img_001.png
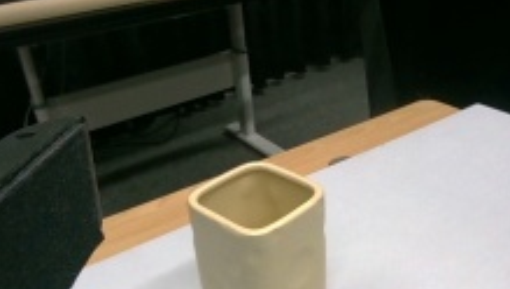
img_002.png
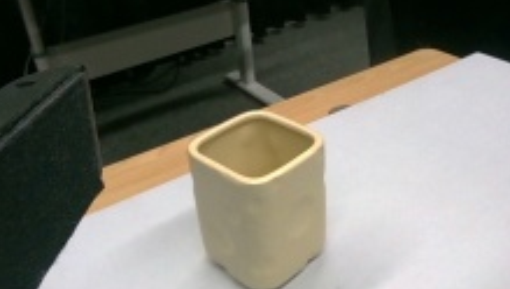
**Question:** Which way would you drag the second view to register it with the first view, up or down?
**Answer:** down

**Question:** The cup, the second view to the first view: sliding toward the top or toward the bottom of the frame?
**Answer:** toward the bottom

